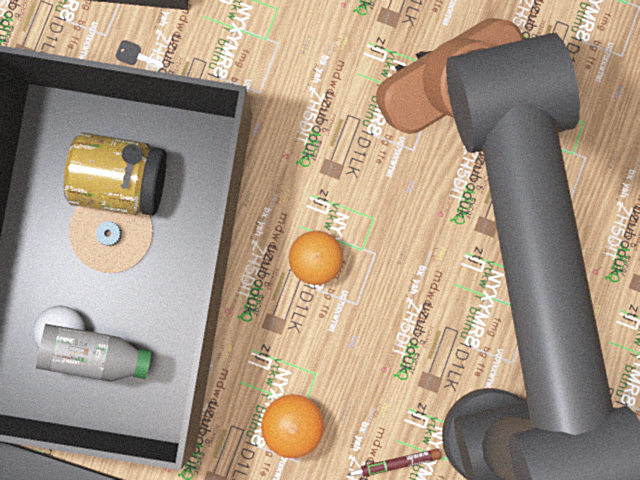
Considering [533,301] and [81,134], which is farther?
[81,134]

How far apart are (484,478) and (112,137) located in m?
0.53

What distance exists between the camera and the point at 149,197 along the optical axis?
1.24 metres

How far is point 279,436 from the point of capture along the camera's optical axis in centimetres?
124.0

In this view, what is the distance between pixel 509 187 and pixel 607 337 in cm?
46.7

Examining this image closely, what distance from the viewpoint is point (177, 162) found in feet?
4.32

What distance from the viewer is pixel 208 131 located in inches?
51.96

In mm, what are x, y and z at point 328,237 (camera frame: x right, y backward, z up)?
(9, -1273, 3)

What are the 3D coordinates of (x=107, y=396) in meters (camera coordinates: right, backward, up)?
(-0.235, -1.297, -0.173)

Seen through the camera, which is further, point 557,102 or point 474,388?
point 474,388

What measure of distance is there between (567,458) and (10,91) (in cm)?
72.8

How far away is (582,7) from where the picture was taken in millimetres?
1342

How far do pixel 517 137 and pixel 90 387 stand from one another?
0.61 metres

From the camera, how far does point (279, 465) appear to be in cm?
129.8

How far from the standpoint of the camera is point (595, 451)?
0.83 meters

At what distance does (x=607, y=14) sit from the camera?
4.402 ft
